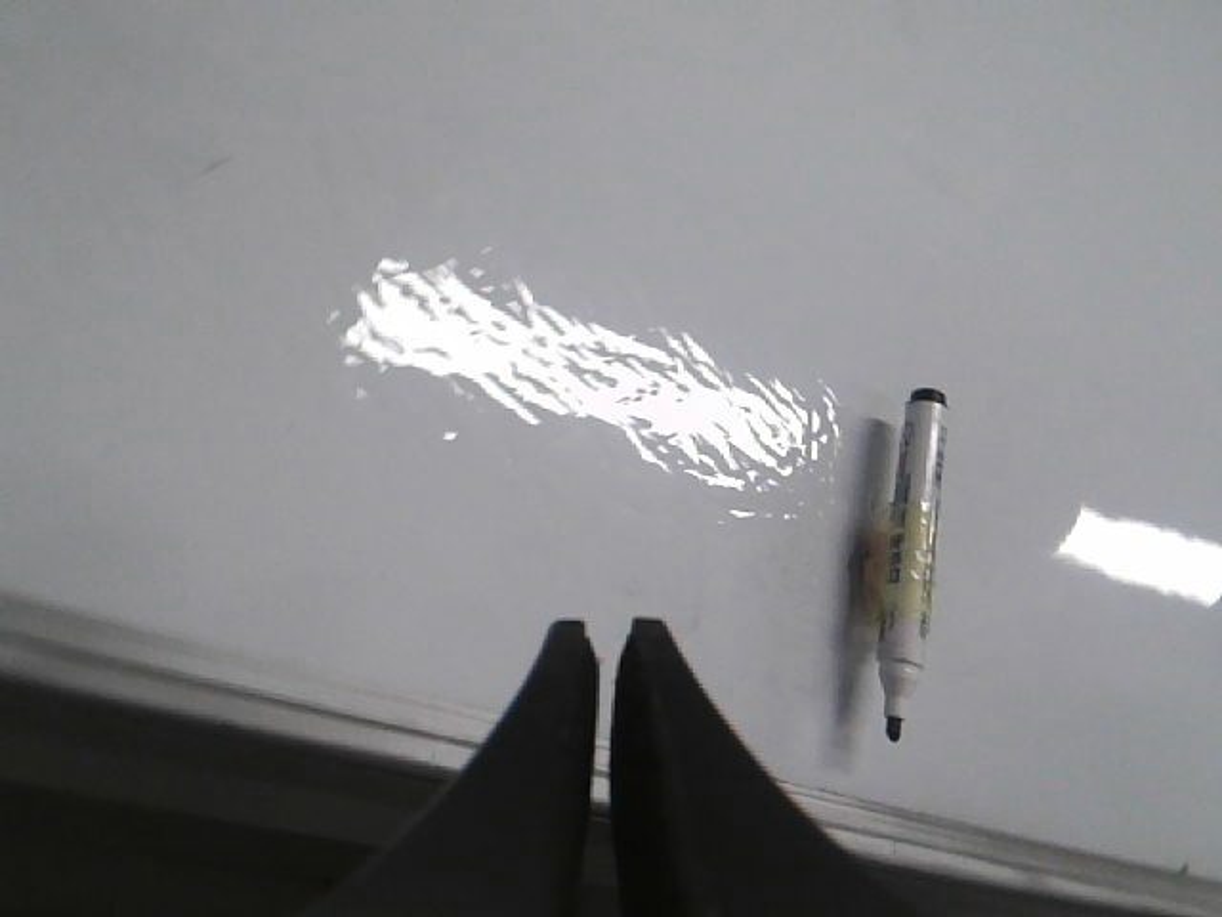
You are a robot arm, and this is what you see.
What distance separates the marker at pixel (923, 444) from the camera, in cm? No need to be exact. It's 35 centimeters away.
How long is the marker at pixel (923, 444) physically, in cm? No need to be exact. Maybe 13 centimeters.
